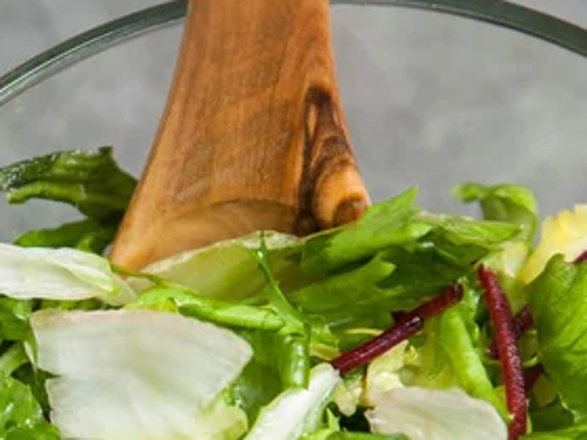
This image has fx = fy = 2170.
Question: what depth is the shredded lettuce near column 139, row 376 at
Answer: 48.4 centimetres

